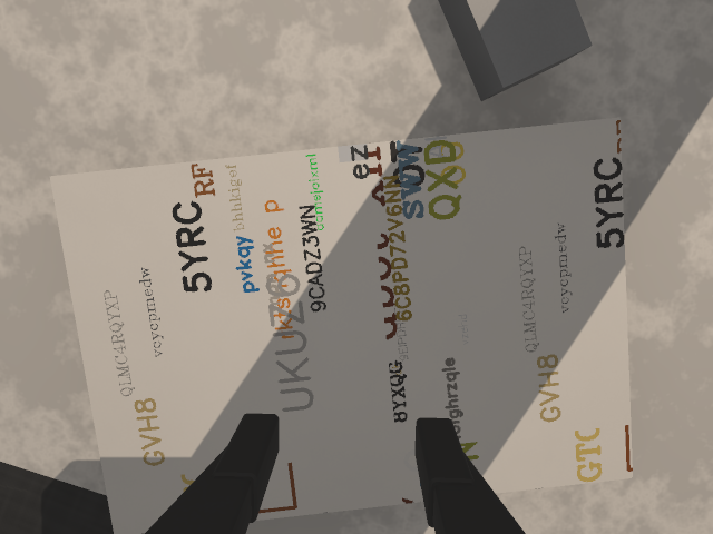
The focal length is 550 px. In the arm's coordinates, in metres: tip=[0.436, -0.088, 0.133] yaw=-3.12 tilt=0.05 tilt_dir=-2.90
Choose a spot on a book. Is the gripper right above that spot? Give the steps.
Book: pixel (355, 314)
Where the gripper would land: (344, 332)
Error right in the image ≈ 0.004 m
Error up in the image ≈ 0.008 m
Image right, in the arm's axes = (cos(yaw), sin(yaw)) = (cos(-3.12), sin(-3.12)) = (-1.000, -0.022)
Image up, in the arm's axes = (-sin(yaw), cos(yaw)) = (0.022, -1.000)
Move = error right × image right + error up × image up = 0.004 × (-1.000, -0.022) + 0.008 × (0.022, -1.000) = (-0.004, -0.008) m
Goal = tip + move = (0.436, -0.088) + (-0.004, -0.008) = (0.432, -0.096) m
Length of the move = √((-0.004)² + (-0.008)²) = 0.009 m
Lined up (within 0.02 m)? 0.009 < 0.02, so yes
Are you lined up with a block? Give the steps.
Block: pixel (514, 38)
Where the gripper would land: (344, 332)
Error right in the image ≈ 0.058 m
Error up in the image ≈ 0.111 m
Image right, in the arm's axes = (cos(yaw), sin(yaw)) = (cos(-3.12), sin(-3.12)) = (-1.000, -0.022)
Image up, in the arm's axes = (-sin(yaw), cos(yaw)) = (0.022, -1.000)
Move = error right × image right + error up × image up = 0.058 × (-1.000, -0.022) + 0.111 × (0.022, -1.000) = (-0.056, -0.112) m
Goal = tip + move = (0.436, -0.088) + (-0.056, -0.112) = (0.380, -0.200) m
Length of the move = √((-0.056)² + (-0.112)²) = 0.125 m
Lined up (within 0.02 m)? 0.125 ≥ 0.02, so no
